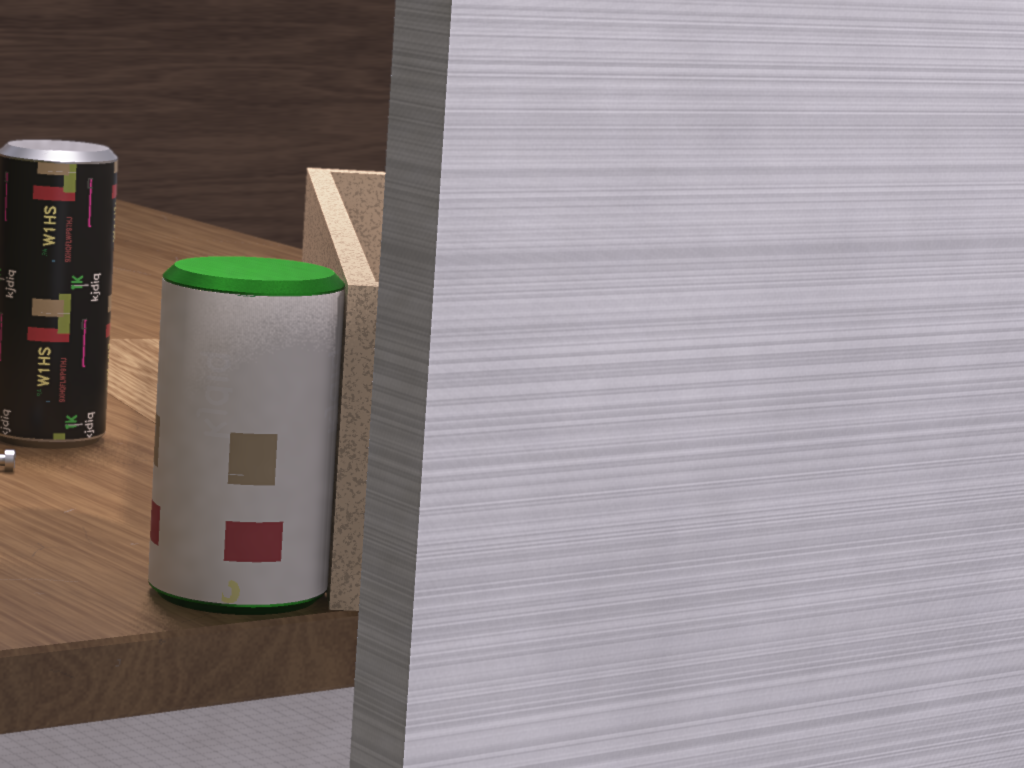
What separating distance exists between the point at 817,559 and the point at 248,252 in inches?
52.77

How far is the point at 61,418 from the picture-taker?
1314mm

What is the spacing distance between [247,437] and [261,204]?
12.995 feet

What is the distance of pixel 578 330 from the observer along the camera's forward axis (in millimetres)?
626

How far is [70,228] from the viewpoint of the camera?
129.9 centimetres

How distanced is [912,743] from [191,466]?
40.2 cm

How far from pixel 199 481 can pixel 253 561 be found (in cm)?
3.5

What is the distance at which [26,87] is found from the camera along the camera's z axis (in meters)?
4.611

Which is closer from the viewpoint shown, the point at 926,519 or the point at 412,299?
the point at 412,299

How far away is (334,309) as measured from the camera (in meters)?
1.055

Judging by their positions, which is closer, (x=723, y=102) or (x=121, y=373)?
(x=723, y=102)

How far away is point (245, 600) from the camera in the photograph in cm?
105.4

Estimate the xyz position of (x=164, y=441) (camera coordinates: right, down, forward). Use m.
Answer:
(-0.125, 0.021, 1.058)

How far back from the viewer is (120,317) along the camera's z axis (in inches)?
66.49

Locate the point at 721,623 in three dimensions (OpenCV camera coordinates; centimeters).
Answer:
(4.8, 5.4, 66.7)

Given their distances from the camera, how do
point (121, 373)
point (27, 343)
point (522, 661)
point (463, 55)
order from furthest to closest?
point (121, 373), point (27, 343), point (522, 661), point (463, 55)

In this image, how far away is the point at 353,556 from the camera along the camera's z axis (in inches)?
42.15

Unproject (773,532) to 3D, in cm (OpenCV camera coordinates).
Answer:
(6.0, 3.4, 67.1)

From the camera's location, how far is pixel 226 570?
3.449 feet

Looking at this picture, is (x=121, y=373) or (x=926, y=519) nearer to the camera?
(x=926, y=519)

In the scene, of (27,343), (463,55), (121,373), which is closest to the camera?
(463,55)

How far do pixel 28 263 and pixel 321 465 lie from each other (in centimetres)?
29.1

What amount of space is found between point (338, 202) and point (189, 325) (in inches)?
10.29
